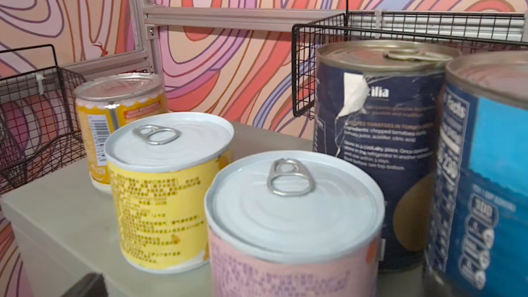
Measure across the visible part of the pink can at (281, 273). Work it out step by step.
True span ~ 6.3 cm
Endpoints: (211, 273), (377, 273)
Span in pixels = 377 - 211 = 166 px
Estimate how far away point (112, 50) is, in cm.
64.9
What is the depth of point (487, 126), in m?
0.097
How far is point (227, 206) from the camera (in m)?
0.135
